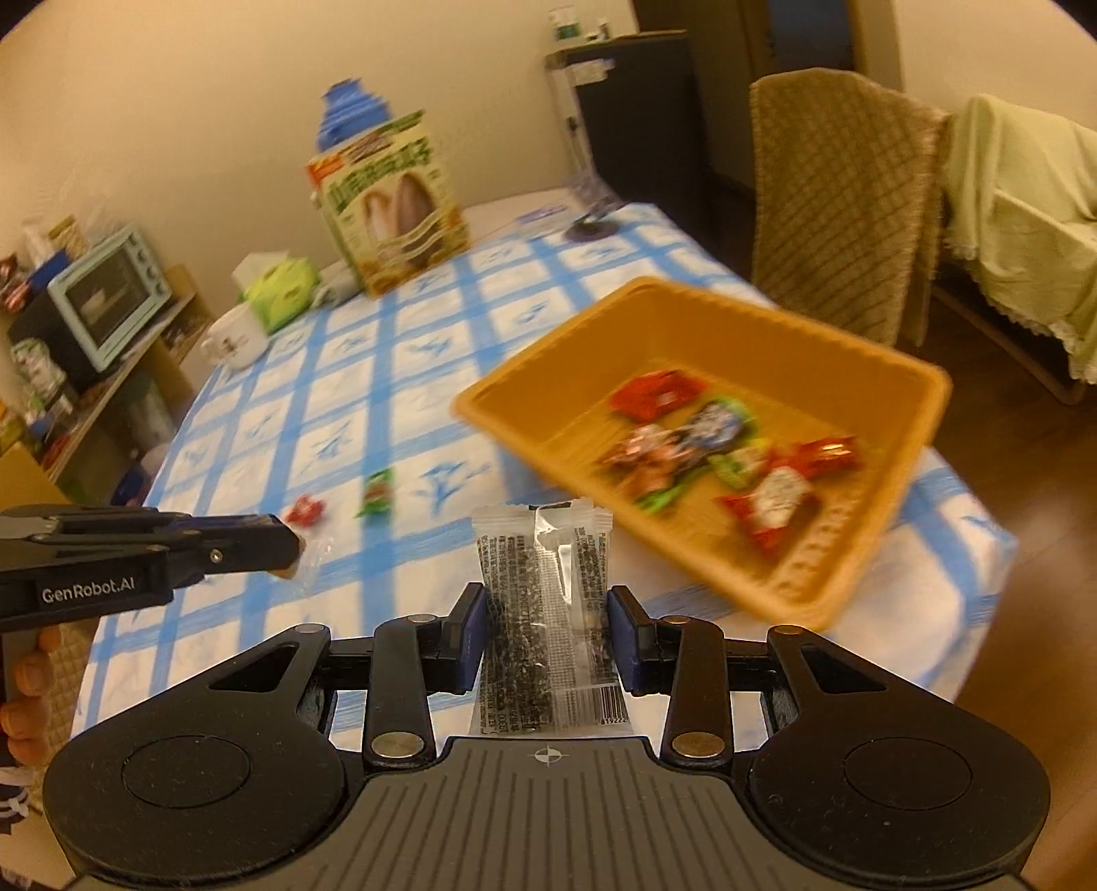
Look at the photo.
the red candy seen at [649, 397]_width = 3.3 cm.
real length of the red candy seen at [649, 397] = 6.0 cm.
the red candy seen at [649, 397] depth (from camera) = 36.9 cm.
